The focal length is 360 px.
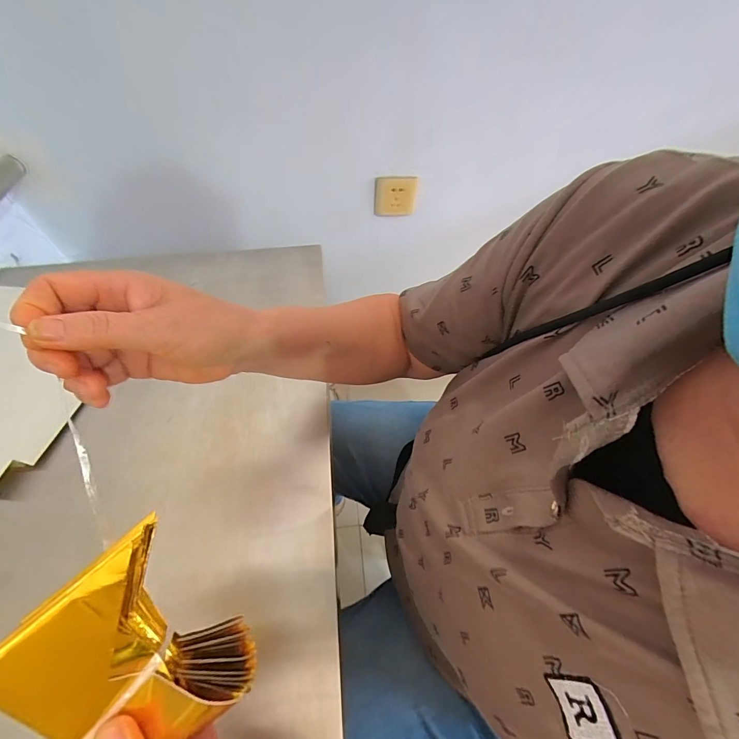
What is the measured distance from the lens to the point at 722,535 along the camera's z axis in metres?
0.139

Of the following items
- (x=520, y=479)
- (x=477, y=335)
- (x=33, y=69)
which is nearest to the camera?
(x=520, y=479)

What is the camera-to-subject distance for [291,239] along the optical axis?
0.956 m

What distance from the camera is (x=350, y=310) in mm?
357

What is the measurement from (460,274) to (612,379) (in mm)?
179

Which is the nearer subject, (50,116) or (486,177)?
(50,116)

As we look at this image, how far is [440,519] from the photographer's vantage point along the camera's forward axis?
0.267 meters

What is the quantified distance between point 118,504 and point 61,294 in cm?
24.9

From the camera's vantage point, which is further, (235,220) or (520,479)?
(235,220)

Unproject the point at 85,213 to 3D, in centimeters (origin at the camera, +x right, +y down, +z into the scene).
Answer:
(-59.2, -32.6, 75.6)

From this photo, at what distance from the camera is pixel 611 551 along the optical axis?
0.165 m

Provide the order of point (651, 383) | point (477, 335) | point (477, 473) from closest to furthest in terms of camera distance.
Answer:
point (651, 383), point (477, 473), point (477, 335)

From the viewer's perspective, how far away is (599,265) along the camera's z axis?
0.204m

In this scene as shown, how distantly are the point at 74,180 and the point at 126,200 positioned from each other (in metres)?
0.087

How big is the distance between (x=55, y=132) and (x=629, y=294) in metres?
0.856

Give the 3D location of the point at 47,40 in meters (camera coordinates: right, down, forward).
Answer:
(-0.418, -0.427, 0.470)

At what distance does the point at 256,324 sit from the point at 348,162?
1.858ft

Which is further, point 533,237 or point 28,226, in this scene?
point 28,226

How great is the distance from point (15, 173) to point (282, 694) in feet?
3.010

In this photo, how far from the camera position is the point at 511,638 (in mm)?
210

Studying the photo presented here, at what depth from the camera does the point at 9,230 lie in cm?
72.2

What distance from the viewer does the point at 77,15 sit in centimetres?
42.3

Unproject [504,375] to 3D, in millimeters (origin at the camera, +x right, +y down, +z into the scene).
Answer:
(93, 4, 249)
